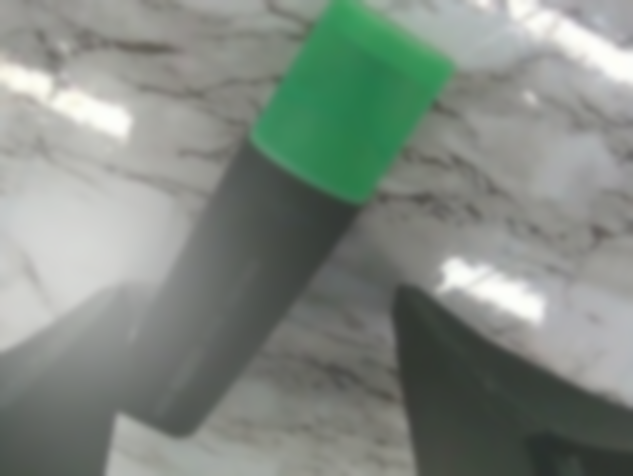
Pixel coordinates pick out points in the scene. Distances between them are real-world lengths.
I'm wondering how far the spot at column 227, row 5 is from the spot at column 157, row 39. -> approximately 0.6 inches
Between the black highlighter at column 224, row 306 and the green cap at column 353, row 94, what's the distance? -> approximately 2.0 inches
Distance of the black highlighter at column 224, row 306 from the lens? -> approximately 5.2 inches
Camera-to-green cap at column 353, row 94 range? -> approximately 4.6 inches
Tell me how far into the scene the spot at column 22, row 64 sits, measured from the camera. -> approximately 5.1 inches
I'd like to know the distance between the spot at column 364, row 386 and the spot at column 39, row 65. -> approximately 4.1 inches
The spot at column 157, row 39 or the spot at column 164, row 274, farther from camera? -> the spot at column 164, row 274
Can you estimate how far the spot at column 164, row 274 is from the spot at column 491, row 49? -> approximately 3.4 inches
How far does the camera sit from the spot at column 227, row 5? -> approximately 4.9 inches
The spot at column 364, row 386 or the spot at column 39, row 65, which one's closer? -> the spot at column 39, row 65
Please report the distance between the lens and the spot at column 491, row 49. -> approximately 5.1 inches
